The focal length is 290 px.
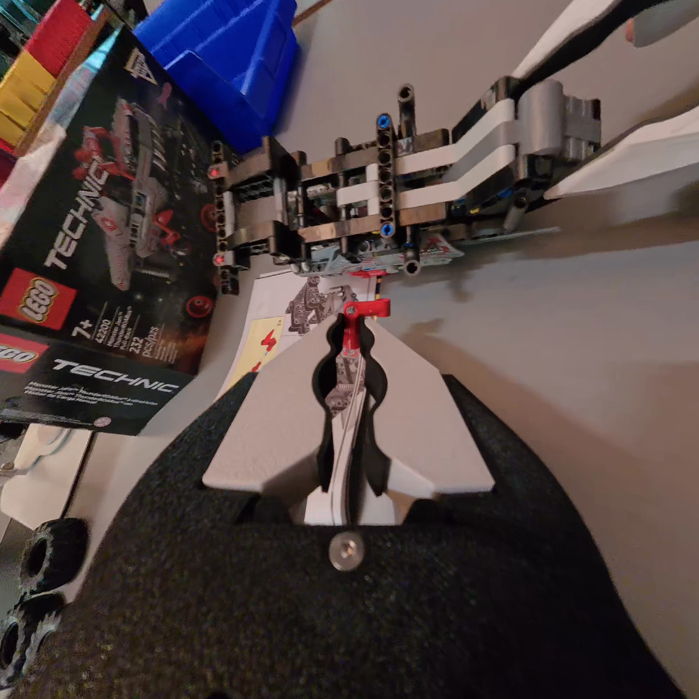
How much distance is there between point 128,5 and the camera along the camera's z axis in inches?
124.31

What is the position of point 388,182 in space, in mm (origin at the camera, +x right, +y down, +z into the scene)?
(18, -75, 131)

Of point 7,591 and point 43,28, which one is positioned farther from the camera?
point 43,28

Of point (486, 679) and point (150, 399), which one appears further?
point (150, 399)

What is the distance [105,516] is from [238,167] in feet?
1.06

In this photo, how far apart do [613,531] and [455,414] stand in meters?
0.10

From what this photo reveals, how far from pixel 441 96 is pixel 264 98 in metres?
0.20

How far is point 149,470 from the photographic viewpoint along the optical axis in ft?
0.22

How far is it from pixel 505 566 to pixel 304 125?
0.41m

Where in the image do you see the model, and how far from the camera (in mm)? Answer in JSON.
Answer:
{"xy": [378, 196], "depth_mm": 134}

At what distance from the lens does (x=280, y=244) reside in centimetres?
14.5

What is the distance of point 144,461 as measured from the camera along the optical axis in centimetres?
27.1

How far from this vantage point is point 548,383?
0.15 metres

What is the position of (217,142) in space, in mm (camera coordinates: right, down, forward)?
(-72, -114, 161)

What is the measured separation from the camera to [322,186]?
155 mm

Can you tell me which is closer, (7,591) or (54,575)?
(54,575)

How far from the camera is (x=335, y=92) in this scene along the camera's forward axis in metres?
0.32

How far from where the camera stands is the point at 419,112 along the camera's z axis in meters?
0.25
